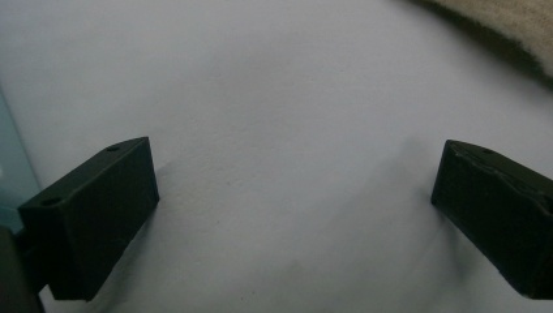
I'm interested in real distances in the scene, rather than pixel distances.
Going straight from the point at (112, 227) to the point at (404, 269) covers 8.4 centimetres.
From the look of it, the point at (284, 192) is 9.7 centimetres from the camera.
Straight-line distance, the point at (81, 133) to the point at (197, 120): 4.2 centimetres.
